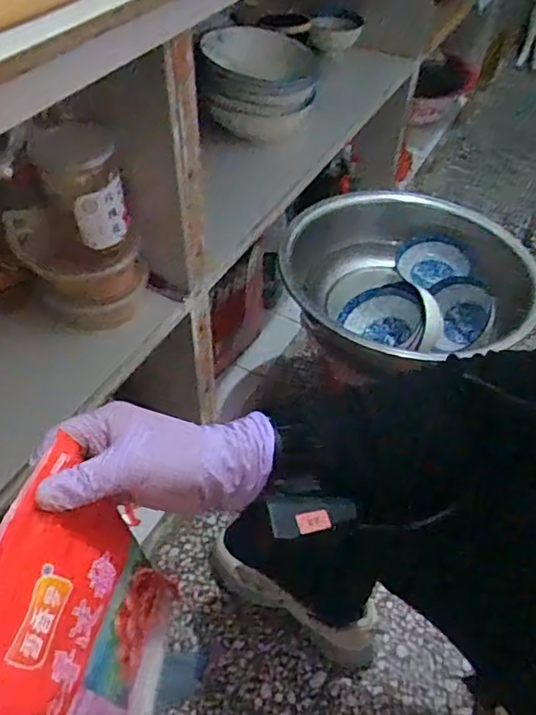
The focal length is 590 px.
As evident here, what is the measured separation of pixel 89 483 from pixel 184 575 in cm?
59.2

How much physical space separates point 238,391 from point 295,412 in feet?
0.378

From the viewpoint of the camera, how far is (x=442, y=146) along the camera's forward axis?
1.668 m

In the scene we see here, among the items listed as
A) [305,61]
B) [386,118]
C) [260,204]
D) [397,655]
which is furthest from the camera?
[386,118]

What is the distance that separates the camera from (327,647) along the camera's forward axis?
80.7 centimetres

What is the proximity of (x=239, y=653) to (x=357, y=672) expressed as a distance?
16.4 cm

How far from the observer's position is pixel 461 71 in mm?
1785

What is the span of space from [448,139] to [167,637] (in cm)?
150.1

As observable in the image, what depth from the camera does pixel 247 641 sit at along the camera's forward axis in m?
0.809

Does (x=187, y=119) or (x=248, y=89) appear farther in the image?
(x=248, y=89)

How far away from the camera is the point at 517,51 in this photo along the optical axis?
182.8 cm

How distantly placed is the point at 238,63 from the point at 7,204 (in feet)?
1.469

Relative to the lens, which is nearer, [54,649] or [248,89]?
[54,649]

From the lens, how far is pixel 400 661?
805 mm

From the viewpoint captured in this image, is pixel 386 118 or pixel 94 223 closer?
pixel 94 223

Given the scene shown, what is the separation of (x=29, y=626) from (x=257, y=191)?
0.839 m

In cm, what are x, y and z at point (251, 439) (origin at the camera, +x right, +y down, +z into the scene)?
(-1.0, 5.3, 37.2)

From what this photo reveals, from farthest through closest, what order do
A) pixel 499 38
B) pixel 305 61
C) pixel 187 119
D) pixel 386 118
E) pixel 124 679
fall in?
pixel 499 38
pixel 386 118
pixel 305 61
pixel 187 119
pixel 124 679

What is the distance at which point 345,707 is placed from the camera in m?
0.765

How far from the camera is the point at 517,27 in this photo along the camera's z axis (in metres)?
1.741

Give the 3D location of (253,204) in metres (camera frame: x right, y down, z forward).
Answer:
(-0.026, -0.269, 1.037)

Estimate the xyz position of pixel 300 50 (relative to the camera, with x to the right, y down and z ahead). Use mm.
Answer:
(50, -480, 928)

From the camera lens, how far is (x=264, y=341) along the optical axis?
3.697 feet
